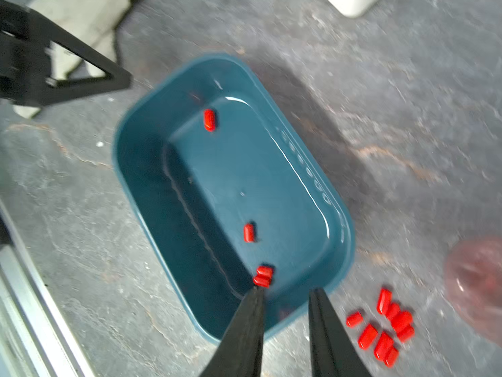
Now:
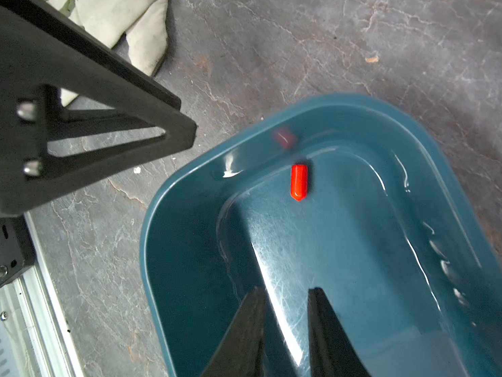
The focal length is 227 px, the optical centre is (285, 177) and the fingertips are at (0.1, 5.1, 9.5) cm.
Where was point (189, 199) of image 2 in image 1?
[140, 134]
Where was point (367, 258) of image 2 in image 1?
[256, 156]
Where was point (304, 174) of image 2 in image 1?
[211, 115]
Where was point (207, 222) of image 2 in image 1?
[154, 156]
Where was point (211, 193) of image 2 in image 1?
[155, 133]
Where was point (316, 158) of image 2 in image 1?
[216, 105]
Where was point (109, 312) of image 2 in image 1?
[83, 253]
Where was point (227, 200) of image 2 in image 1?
[166, 140]
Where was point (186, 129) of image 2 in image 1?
[125, 75]
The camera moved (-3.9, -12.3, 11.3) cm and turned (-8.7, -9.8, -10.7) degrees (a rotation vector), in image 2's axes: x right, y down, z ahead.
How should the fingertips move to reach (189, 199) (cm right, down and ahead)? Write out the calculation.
In image 1: (140, 134)
Lens distortion: small
Corrected for the turn = (140, 134) rotated by (8.7, 9.8, 10.7) degrees = (197, 80)
Parallax in y = 80 - 199 = -119 px
Pixels from centre = 80 - 177 = -97 px
Depth = (focal length * move down - pixels from centre * move ahead) / parallax = (227 * (-12.3) - (-97) * 11.3) / (-119) = (-2792.1 - (-1096.1)) / (-119) = -1696 / (-119) = 14.3 cm
Right of the camera = (x - centre x) * depth / focal length = (189 - 285) * 14.3 / 227 = -6.0 cm
Down from the camera = (y - centre y) * depth / focal length = (199 - 177) * 14.3 / 227 = 1.4 cm
Offset = (right, down, depth) - fingertips = (-6.0, 1.4, 14.3) - (0.1, 5.1, 9.5) = (-6.1, -3.7, 4.8) cm
Between the fingers? no
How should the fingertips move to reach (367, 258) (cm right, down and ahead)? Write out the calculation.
In image 1: (256, 156)
Lens distortion: small
Corrected for the turn = (256, 156) rotated by (8.7, 9.8, 10.7) degrees = (302, 119)
Parallax in y = 119 - 258 = -139 px
Pixels from centre = 119 - 177 = -58 px
Depth = (focal length * move down - pixels from centre * move ahead) / parallax = (227 * (-12.3) - (-58) * 11.3) / (-139) = (-2792.1 - (-655.4)) / (-139) = -2136.7 / (-139) = 15.4 cm
Right of the camera: about 5.6 cm
Down from the camera: about 5.1 cm
Offset = (right, down, depth) - fingertips = (5.6, 5.1, 15.4) - (0.1, 5.1, 9.5) = (5.5, 0.0, 5.9) cm
Between the fingers? no
